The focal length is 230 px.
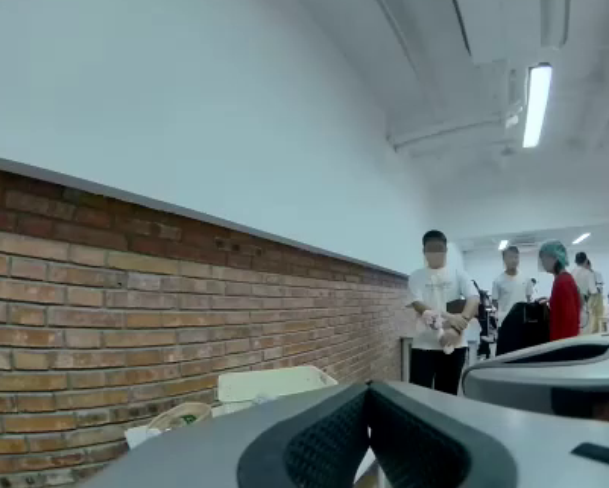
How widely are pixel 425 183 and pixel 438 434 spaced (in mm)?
3674

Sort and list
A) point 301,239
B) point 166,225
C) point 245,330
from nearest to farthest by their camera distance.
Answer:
point 166,225, point 245,330, point 301,239

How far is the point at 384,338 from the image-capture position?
1.83m

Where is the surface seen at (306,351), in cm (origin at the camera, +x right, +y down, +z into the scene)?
(-1.1, 56.5, 113.6)

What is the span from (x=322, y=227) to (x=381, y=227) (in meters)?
0.75

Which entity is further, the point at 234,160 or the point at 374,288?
the point at 374,288

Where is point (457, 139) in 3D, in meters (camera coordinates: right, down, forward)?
(1.669, -1.281, 2.153)

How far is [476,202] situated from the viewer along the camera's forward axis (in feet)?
9.37

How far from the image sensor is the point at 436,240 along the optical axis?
1.39 metres

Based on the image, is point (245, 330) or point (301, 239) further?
point (301, 239)

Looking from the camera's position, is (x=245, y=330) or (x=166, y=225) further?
(x=245, y=330)

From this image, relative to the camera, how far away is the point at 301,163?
1110 mm

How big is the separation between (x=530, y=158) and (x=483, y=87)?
1.75 m

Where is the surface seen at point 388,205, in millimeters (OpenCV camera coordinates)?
(696, -339, 1858)

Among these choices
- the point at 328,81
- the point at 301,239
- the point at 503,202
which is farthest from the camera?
the point at 503,202

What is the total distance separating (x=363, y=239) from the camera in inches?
58.51

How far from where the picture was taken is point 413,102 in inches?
79.93

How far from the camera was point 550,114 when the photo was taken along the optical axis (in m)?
1.51

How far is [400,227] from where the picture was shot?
2.03 metres

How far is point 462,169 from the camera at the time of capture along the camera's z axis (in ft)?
9.56

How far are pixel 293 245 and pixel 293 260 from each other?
0.12 metres

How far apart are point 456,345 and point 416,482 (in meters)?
1.42

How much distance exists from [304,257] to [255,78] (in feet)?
2.88
